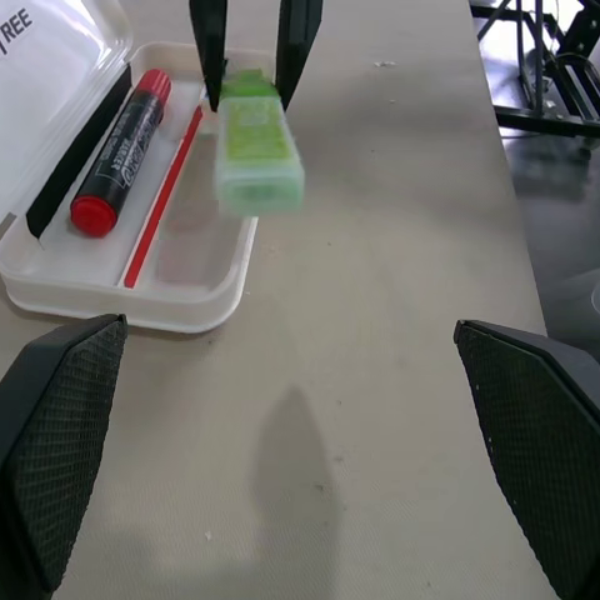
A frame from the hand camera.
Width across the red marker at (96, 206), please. About 1.7 centimeters.
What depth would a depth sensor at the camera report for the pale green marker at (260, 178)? Roughly 13.9 centimeters from the viewpoint.
